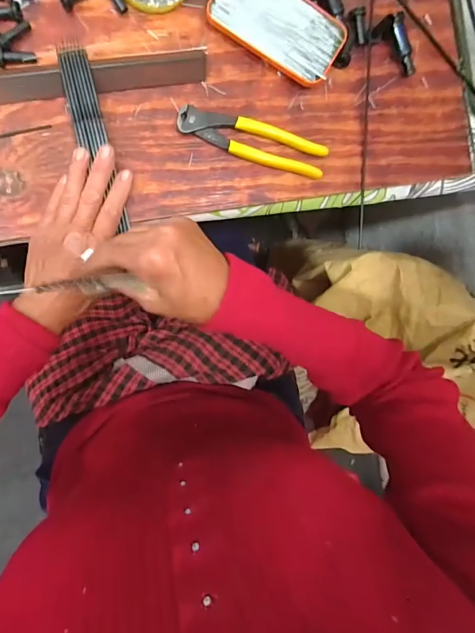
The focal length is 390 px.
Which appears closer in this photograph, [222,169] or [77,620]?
[77,620]

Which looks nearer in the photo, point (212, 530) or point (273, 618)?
point (273, 618)

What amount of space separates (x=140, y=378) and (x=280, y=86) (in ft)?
1.284

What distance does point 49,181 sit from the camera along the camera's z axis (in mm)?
372

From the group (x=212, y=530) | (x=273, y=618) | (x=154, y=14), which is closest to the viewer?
(x=273, y=618)

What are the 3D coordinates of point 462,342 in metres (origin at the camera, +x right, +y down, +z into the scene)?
(0.357, 0.033, 0.691)

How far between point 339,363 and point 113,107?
0.343 m

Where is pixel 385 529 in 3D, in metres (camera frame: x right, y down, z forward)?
(0.074, 0.106, 0.230)

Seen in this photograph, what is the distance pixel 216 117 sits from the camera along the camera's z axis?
394 mm

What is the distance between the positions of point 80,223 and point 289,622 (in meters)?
0.331

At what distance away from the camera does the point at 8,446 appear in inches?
40.11

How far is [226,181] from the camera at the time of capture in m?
0.413

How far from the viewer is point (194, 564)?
228mm

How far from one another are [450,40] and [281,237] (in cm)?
77.8

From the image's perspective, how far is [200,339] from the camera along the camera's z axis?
52.2 centimetres

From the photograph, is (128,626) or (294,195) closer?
(128,626)

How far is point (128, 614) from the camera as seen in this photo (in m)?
0.206

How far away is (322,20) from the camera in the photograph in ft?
1.314

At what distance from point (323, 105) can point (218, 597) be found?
44.8cm

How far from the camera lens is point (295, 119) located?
428 mm

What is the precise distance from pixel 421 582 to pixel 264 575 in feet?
0.236

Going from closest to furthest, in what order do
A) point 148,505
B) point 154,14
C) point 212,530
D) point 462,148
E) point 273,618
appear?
1. point 273,618
2. point 212,530
3. point 148,505
4. point 154,14
5. point 462,148

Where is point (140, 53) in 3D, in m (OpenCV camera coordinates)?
(-0.102, -0.280, 0.373)
